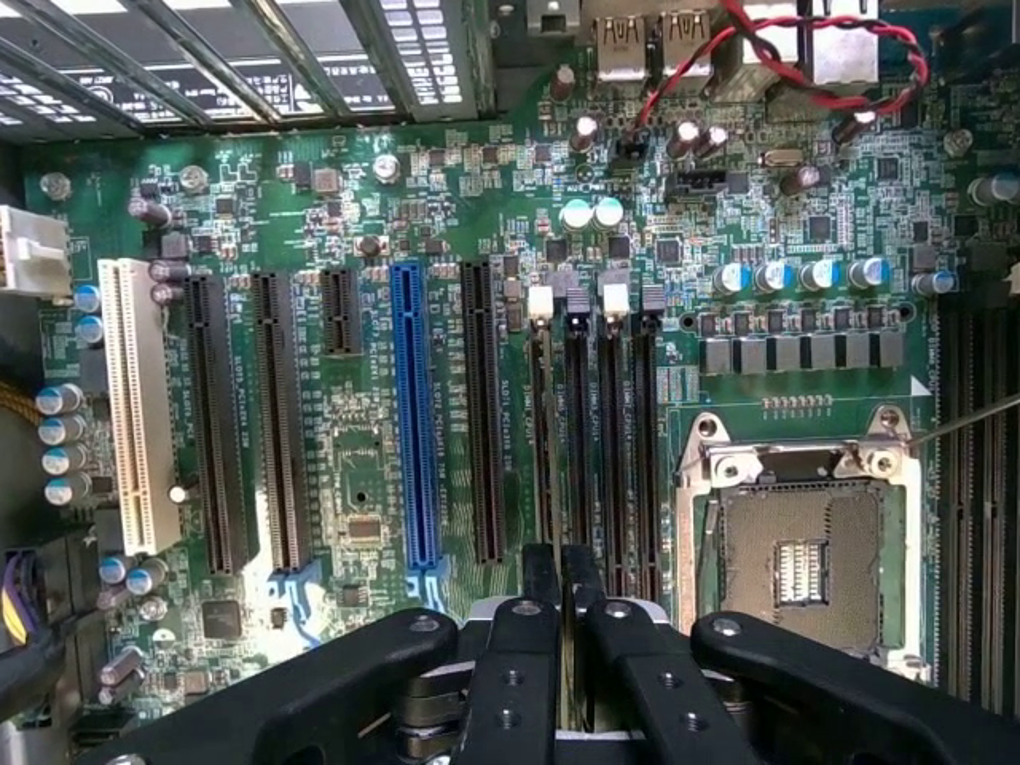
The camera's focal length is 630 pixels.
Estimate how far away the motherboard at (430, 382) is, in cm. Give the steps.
True size: about 26.5 cm
Edges: (82, 399), (938, 358)
Size in the image = sqrt((938 - 82)^2 + (399 - 358)^2) = 857 px
Distance = focal length * true size / size in the image = 630 * 26.5 / 857 = 19.5 cm
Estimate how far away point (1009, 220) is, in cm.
18.9
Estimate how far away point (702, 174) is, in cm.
17.9
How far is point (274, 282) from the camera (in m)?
0.182
